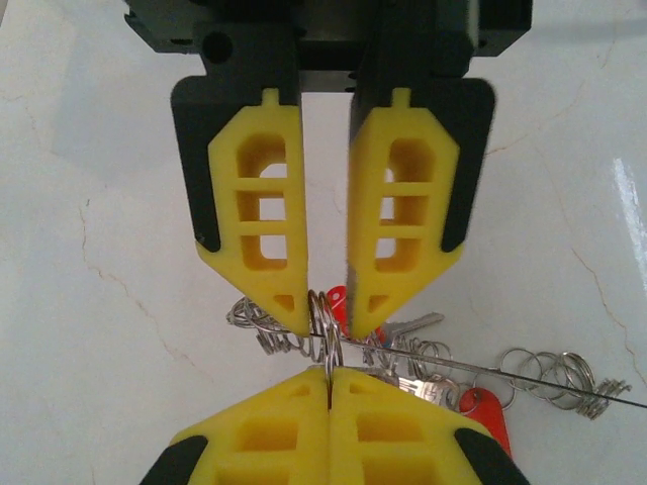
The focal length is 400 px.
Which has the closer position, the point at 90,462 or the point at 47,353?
the point at 90,462

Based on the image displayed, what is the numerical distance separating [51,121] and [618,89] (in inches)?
20.60

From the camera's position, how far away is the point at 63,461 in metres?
0.300

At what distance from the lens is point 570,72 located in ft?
0.841

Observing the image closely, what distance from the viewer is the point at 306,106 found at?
1.050 ft

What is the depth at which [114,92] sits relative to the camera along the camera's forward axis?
0.413m

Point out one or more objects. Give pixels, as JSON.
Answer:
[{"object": "thin wire", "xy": [486, 370]}]

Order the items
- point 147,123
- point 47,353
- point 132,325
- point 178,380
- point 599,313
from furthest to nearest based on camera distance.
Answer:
point 147,123, point 47,353, point 132,325, point 178,380, point 599,313

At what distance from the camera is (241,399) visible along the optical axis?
0.875 ft

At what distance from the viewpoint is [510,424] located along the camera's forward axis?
0.211 meters

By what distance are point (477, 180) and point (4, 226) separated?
1.595 ft

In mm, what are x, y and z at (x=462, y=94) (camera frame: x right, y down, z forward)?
(29, -31, 82)

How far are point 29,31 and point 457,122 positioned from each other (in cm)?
64.0

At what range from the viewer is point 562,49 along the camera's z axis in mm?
263

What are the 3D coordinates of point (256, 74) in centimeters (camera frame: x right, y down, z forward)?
(-1.4, -3.4, 8.1)

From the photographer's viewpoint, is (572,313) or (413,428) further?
(572,313)

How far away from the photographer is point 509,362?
0.722 feet

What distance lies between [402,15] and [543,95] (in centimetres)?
22.9
